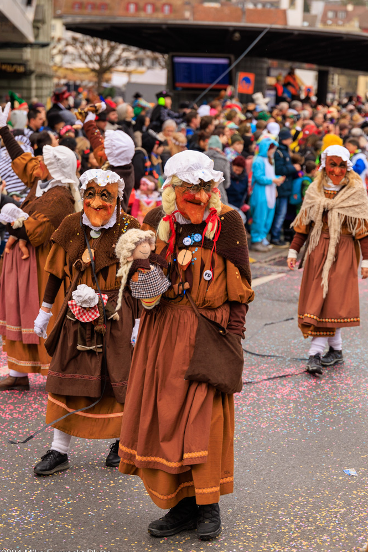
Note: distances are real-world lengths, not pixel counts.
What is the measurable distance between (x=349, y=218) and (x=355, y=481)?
263 centimetres

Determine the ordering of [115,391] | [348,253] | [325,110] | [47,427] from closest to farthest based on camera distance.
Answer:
[115,391] → [47,427] → [348,253] → [325,110]

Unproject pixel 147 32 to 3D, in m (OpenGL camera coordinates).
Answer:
(-1.18, 7.85, -22.94)

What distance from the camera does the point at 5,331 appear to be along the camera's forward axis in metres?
5.67

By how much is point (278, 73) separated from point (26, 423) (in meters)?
29.8

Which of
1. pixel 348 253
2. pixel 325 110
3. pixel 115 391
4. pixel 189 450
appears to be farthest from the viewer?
pixel 325 110

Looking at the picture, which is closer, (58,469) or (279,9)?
(58,469)

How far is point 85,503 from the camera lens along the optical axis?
4.02 metres

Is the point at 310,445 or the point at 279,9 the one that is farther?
the point at 279,9

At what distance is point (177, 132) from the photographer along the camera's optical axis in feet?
38.6

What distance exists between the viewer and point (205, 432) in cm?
349

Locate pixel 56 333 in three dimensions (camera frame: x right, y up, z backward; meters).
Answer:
(-0.78, -0.35, -4.33)

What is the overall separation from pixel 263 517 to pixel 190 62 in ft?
71.7

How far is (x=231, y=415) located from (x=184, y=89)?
71.0ft

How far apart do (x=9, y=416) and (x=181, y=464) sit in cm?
222

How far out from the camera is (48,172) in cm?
554

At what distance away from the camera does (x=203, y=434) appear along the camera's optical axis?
3482 millimetres

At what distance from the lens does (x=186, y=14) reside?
21.8m

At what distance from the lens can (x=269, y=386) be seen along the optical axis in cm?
615

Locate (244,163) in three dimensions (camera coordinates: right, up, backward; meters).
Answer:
(0.97, 1.81, -11.41)

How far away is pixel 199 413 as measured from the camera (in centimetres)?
351

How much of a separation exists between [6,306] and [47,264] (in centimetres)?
133

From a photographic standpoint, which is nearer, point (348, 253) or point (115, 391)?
point (115, 391)
